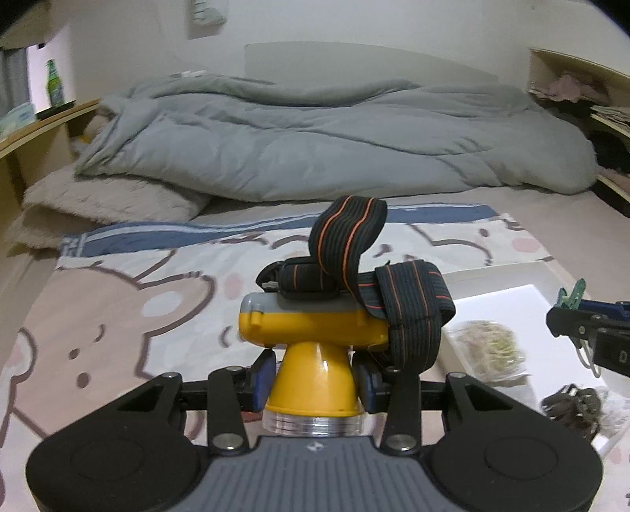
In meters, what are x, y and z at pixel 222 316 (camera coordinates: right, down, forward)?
(-0.127, 0.037, 0.388)

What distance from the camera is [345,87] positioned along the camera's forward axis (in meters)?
0.808

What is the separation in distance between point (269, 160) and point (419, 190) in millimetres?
370

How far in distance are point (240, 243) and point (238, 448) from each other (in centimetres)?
44.6

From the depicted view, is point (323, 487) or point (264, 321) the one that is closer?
point (323, 487)

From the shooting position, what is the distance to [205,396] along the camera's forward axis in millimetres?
90

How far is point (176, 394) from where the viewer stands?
82 millimetres

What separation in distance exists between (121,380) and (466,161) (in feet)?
2.943

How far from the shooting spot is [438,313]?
109 millimetres

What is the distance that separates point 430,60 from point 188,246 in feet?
4.009

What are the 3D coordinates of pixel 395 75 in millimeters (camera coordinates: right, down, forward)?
(325, -865, 933)

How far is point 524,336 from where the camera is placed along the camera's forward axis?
345 millimetres

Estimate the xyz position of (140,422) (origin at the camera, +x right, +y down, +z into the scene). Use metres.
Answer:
(-0.046, 0.035, 0.061)

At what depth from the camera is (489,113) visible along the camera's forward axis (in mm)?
838

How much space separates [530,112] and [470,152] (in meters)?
0.660

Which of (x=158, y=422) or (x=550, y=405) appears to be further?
(x=550, y=405)

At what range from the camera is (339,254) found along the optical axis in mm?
102

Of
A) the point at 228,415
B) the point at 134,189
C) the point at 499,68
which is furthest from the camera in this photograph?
the point at 499,68

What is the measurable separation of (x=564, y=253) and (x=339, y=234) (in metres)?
0.724

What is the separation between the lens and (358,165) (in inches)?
25.05

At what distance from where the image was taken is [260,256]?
1.502 feet

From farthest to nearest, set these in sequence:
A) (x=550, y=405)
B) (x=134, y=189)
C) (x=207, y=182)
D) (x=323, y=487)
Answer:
1. (x=207, y=182)
2. (x=134, y=189)
3. (x=550, y=405)
4. (x=323, y=487)

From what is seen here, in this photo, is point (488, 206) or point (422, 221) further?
point (488, 206)
